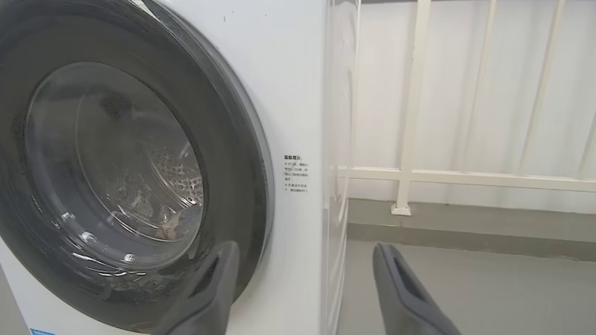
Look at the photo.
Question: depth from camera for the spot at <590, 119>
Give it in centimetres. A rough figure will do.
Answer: About 123 cm.

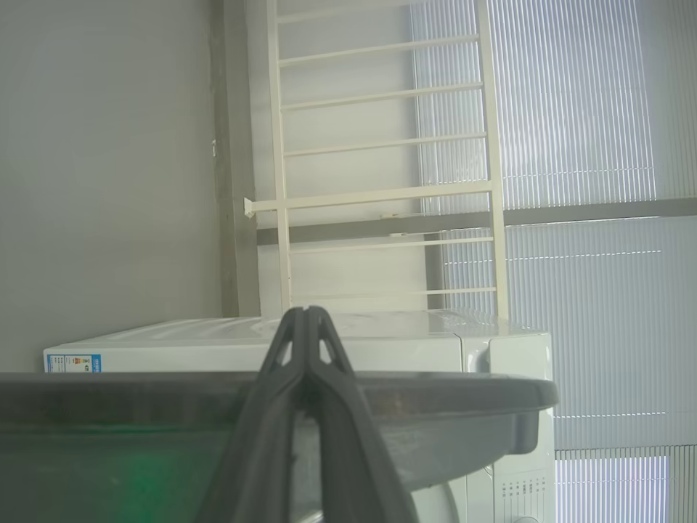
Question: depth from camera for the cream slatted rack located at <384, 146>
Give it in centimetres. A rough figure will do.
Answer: About 146 cm.

